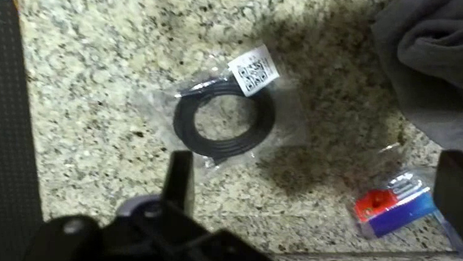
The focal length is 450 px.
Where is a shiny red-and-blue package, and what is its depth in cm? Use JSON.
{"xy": [396, 209], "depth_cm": 68.6}
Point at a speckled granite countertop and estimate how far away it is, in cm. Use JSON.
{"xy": [103, 13], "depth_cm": 48.9}
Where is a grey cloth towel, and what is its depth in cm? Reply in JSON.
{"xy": [457, 56], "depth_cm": 44.6}
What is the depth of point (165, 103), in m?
0.566
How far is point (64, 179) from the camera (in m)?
0.621
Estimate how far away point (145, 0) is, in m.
0.487
